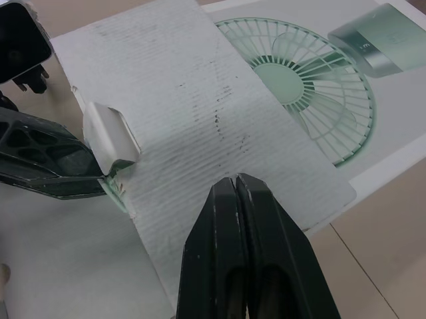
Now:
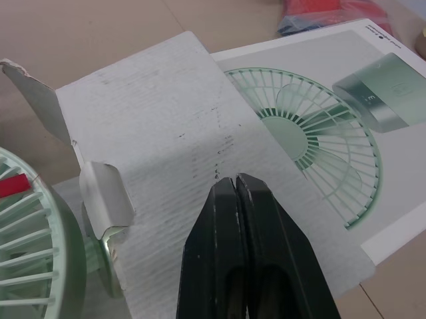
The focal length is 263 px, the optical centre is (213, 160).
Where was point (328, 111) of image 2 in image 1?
[323, 58]
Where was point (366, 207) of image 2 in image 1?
[360, 144]
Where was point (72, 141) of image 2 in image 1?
[72, 87]
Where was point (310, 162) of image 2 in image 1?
[306, 105]
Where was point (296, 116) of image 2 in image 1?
[292, 63]
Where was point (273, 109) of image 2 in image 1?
[269, 56]
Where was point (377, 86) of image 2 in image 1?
[372, 35]
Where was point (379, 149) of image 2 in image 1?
[374, 92]
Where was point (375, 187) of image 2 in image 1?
[369, 126]
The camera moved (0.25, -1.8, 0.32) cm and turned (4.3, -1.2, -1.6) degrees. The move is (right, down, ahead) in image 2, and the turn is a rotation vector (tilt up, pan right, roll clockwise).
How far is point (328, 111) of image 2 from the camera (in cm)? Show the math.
Match in image 1: (323, 58)
Lens distortion: small
With the camera's turn undone = (323, 58) rotated by (-4.3, 1.2, 1.6) degrees = (329, 82)
Shift in y = 82 − 111 = -29 px
Pixels from centre = 82 − 160 = -78 px
Depth = (focal length × move down − pixels from centre × move ahead) ÷ shift = (263 × (-1.8) − (-78) × 0.32) ÷ (-29) = (-473.4 − (-24.96)) ÷ (-29) = -448.44 ÷ (-29) = 15.5 cm
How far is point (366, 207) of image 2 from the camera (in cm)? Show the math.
Match in image 1: (360, 144)
Lens distortion: small
With the camera's turn undone = (360, 144) rotated by (-4.3, 1.2, 1.6) degrees = (367, 168)
Shift in y = 168 − 207 = -39 px
Pixels from centre = 168 − 160 = 8 px
Depth = (focal length × move down − pixels from centre × move ahead) ÷ shift = (263 × (-1.8) − 8 × 0.32) ÷ (-39) = (-473.4 − 2.56) ÷ (-39) = -475.96 ÷ (-39) = 12.2 cm
